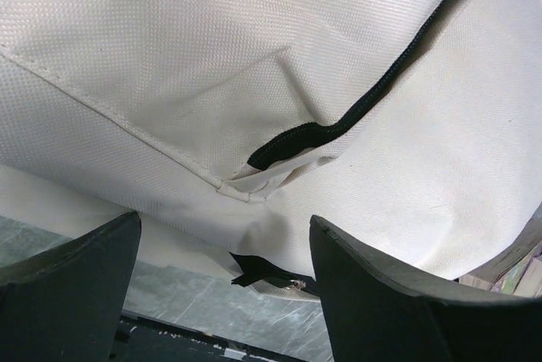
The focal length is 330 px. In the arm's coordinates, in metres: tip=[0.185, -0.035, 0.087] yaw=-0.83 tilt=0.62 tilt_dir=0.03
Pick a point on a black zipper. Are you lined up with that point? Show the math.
Black zipper: pixel (312, 135)
Spot straight below the gripper: (223, 221)
Gap right in the picture: about 0.029 m
Gap up in the picture: about 0.042 m
Picture right, in the arm's axes = (cos(yaw), sin(yaw)) = (cos(-0.83), sin(-0.83)) = (0.675, -0.738)
Picture up, in the arm's axes = (-sin(yaw), cos(yaw)) = (0.738, 0.675)
Move = gap right * picture right + gap up * picture up = 0.029 * (0.675, -0.738) + 0.042 * (0.738, 0.675) = (0.051, 0.007) m
Goal = tip + move = (0.185, -0.035) + (0.051, 0.007) = (0.236, -0.028) m
Length of the move = sqrt(0.051^2 + 0.007^2) = 0.051 m
Lined up (within 0.02 m)? 0.051 >= 0.02, so no
